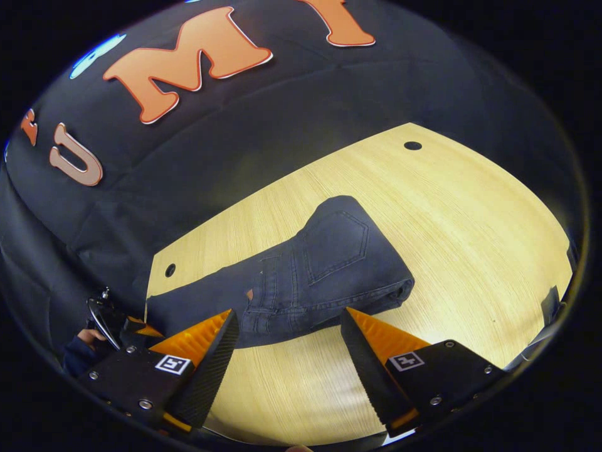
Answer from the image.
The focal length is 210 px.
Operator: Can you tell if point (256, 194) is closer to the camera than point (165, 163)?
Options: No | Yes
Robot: No
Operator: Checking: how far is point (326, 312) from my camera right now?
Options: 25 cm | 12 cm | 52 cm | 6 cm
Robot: 25 cm
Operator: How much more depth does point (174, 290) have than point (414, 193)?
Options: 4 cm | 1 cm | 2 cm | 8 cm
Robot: 8 cm
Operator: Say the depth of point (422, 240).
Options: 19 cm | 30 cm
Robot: 30 cm
